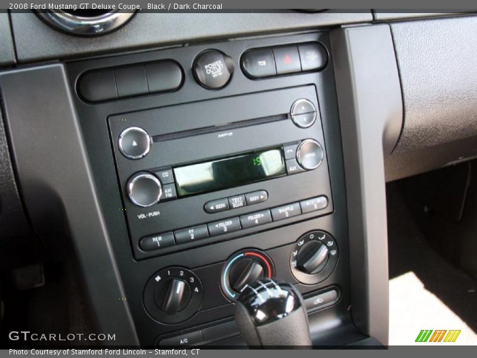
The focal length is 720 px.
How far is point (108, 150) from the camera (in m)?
0.62
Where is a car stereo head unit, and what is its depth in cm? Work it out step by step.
Location: (219, 167)
Endpoints: (121, 191), (325, 146)
Size in pixels = √((325 − 121)² + (191 − 146)²) = 209 px
Actual size ≈ 18.7 cm
Distance from the camera = focal length × actual size / size in pixels = 720 × 18.7 / 209 = 64.4 cm
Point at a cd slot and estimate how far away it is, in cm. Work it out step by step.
Location: (219, 128)
Endpoints: (153, 139), (287, 116)
Size in pixels = √((287 − 153)² + (139 − 116)²) = 136 px
Actual size ≈ 12.0 cm
Distance from the camera = focal length × actual size / size in pixels = 720 × 12.0 / 136 = 63.5 cm
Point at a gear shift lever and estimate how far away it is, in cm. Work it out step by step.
Location: (272, 315)
Endpoints: (239, 296), (310, 339)
Size in pixels = √((310 − 239)² + (339 − 296)²) = 83 px
Actual size ≈ 6.6 cm
Distance from the camera = focal length × actual size / size in pixels = 720 × 6.6 / 83 = 57.3 cm
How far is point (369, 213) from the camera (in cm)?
68.4
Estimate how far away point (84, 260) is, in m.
0.63
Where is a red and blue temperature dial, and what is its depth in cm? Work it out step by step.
Location: (244, 271)
Endpoints: (221, 288), (268, 255)
Size in pixels = √((268 − 221)² + (288 − 255)²) = 57 px
Actual size ≈ 5.3 cm
Distance from the camera = focal length × actual size / size in pixels = 720 × 5.3 / 57 = 66.9 cm
